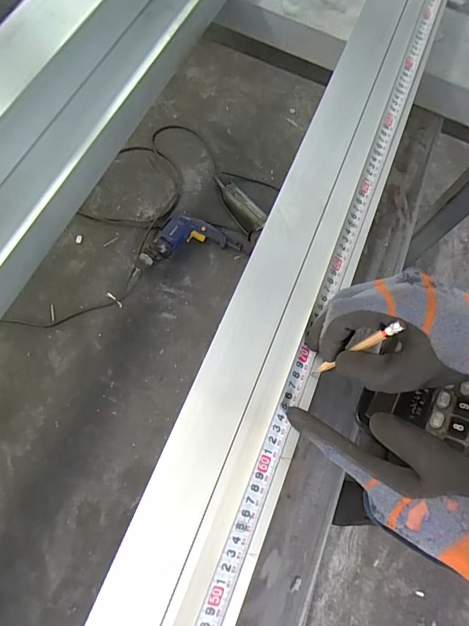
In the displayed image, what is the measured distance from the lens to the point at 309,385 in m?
0.345

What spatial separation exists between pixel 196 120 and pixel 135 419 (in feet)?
3.136

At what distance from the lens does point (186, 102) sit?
4.186 ft

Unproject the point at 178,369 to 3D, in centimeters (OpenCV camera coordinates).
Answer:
(-14.7, 14.8, 101.9)

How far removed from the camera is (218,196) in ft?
3.873

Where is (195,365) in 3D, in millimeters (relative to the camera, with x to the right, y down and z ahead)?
(-104, 141, 1029)

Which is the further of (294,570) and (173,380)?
(173,380)

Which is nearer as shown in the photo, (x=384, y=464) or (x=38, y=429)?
(x=384, y=464)

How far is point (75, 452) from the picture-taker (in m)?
0.933

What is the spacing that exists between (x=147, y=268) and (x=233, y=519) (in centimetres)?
87.0

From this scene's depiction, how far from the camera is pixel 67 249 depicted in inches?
42.94

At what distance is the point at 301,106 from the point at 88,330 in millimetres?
997

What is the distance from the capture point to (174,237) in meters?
1.073

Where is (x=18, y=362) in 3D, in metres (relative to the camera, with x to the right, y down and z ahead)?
(-0.553, 0.126, 0.988)

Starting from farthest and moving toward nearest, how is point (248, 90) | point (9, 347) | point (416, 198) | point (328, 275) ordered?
1. point (248, 90)
2. point (9, 347)
3. point (416, 198)
4. point (328, 275)

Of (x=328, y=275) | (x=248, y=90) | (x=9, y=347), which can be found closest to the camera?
(x=328, y=275)

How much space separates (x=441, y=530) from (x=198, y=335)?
0.826 metres

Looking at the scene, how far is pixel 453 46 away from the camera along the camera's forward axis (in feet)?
1.841

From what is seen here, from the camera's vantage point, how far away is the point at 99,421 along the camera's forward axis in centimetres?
96.3

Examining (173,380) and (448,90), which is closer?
(448,90)

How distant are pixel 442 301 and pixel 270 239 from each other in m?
0.170

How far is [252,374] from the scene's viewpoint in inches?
13.48

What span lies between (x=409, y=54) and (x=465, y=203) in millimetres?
451
